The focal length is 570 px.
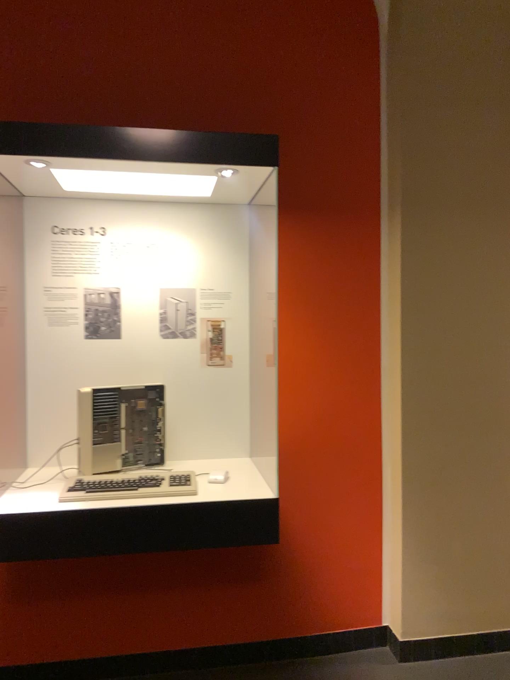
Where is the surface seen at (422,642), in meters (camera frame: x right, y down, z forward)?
(0.74, 1.36, 2.49)

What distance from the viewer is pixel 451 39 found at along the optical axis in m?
2.45

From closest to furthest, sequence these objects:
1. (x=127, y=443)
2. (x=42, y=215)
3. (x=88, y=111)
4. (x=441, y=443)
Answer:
(x=127, y=443)
(x=42, y=215)
(x=88, y=111)
(x=441, y=443)

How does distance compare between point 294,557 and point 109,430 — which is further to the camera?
point 294,557

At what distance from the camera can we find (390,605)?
8.24ft

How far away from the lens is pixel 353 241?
8.28 feet

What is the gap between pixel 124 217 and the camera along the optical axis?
69.4 inches

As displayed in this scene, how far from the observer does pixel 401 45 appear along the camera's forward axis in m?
2.47

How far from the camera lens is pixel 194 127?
7.73ft

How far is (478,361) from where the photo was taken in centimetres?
249

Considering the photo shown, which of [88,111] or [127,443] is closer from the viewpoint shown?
[127,443]

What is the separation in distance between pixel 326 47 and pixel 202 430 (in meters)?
1.78

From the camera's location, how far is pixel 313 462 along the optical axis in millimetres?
2490

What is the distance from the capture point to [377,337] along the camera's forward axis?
8.34ft

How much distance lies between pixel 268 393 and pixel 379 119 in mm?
1323

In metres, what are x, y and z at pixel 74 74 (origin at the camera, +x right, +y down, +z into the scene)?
(-0.73, -1.05, 2.30)

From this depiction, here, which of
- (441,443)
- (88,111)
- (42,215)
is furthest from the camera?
(441,443)

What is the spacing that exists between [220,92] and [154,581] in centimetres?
208

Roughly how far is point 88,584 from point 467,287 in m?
2.03

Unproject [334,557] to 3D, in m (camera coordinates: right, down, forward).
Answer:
(0.36, 1.00, 2.51)

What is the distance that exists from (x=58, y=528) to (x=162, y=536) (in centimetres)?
31

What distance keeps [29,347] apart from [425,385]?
1605 mm

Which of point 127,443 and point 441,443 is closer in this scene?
point 127,443
